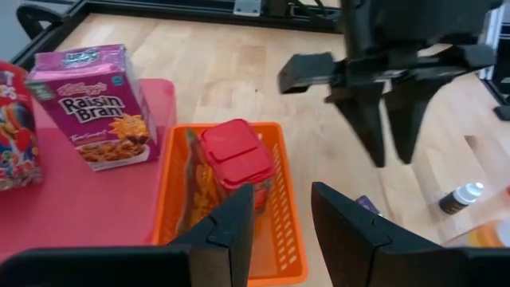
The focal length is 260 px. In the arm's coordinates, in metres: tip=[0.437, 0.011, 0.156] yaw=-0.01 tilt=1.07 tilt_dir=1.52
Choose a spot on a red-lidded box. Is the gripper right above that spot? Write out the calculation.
Red-lidded box: pixel (234, 153)
Going straight down, the gripper lands at: (257, 284)
Error right in the image ≈ -0.024 m
Error up in the image ≈ 0.076 m
Image right, in the arm's axes = (cos(yaw), sin(yaw)) = (cos(-0.01), sin(-0.01)) = (1.000, -0.010)
Image up, in the arm's axes = (-sin(yaw), cos(yaw)) = (0.010, 1.000)
Move = error right × image right + error up × image up = -0.024 × (1.000, -0.010) + 0.076 × (0.010, 1.000) = (-0.023, 0.076) m
New position = tip + move = (0.437, 0.011) + (-0.023, 0.076) = (0.414, 0.087) m
Distance to move = √((-0.023)² + 0.076²) = 0.079 m
Lined up (within 0.02 m)? 0.079 ≥ 0.02, so no
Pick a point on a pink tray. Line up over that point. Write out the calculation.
Pink tray: pixel (88, 199)
Going straight down, the gripper lands at: (257, 284)
Error right in the image ≈ -0.175 m
Error up in the image ≈ 0.075 m
Image right, in the arm's axes = (cos(yaw), sin(yaw)) = (cos(-0.01), sin(-0.01)) = (1.000, -0.010)
Image up, in the arm's axes = (-sin(yaw), cos(yaw)) = (0.010, 1.000)
Move = error right × image right + error up × image up = -0.175 × (1.000, -0.010) + 0.075 × (0.010, 1.000) = (-0.174, 0.077) m
New position = tip + move = (0.437, 0.011) + (-0.174, 0.077) = (0.263, 0.088) m
Distance to move = √((-0.174)² + 0.077²) = 0.190 m
Lined up to begin with (within 0.02 m)? 0.190 ≥ 0.02, so no
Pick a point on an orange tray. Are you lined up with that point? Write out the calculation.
Orange tray: pixel (284, 240)
Going straight down, the gripper lands at: (257, 284)
Error right in the image ≈ 0.021 m
Error up in the image ≈ 0.028 m
Image right, in the arm's axes = (cos(yaw), sin(yaw)) = (cos(-0.01), sin(-0.01)) = (1.000, -0.010)
Image up, in the arm's axes = (-sin(yaw), cos(yaw)) = (0.010, 1.000)
Move = error right × image right + error up × image up = 0.021 × (1.000, -0.010) + 0.028 × (0.010, 1.000) = (0.021, 0.028) m
New position = tip + move = (0.437, 0.011) + (0.021, 0.028) = (0.458, 0.039) m
Distance to move = √(0.021² + 0.028²) = 0.035 m
Lined up (within 0.02 m)? 0.035 ≥ 0.02, so no
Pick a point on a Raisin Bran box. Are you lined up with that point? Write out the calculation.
Raisin Bran box: pixel (94, 104)
Going straight down, the gripper lands at: (257, 284)
Error right in the image ≈ -0.145 m
Error up in the image ≈ 0.113 m
Image right, in the arm's axes = (cos(yaw), sin(yaw)) = (cos(-0.01), sin(-0.01)) = (1.000, -0.010)
Image up, in the arm's axes = (-sin(yaw), cos(yaw)) = (0.010, 1.000)
Move = error right × image right + error up × image up = -0.145 × (1.000, -0.010) + 0.113 × (0.010, 1.000) = (-0.144, 0.114) m
New position = tip + move = (0.437, 0.011) + (-0.144, 0.114) = (0.293, 0.125) m
Distance to move = √((-0.144)² + 0.114²) = 0.184 m
Lined up (within 0.02 m)? 0.184 ≥ 0.02, so no
